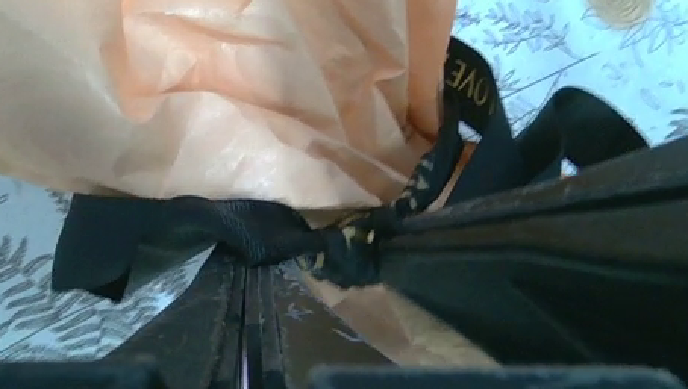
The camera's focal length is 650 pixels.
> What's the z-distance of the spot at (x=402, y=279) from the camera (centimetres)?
14.4 centimetres.
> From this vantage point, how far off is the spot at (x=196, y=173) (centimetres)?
13.5 centimetres.
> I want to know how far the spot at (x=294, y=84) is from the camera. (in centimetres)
16.2 centimetres.
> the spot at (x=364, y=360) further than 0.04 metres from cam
Yep.
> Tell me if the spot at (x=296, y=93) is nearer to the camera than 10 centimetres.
Nope.
